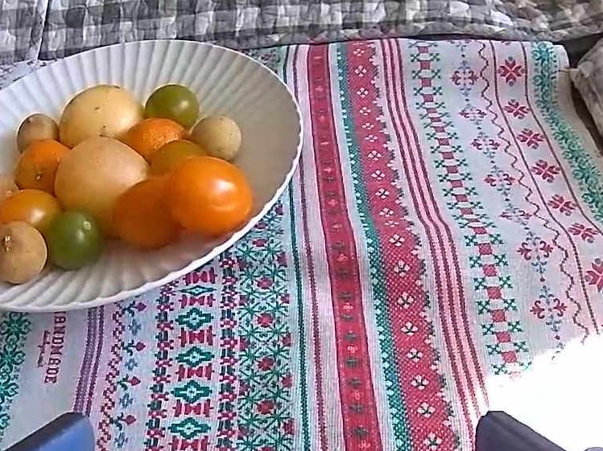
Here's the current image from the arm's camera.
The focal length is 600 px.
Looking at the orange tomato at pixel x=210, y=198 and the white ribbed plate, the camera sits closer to the orange tomato.
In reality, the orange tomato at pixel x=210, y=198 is 35 mm wide.
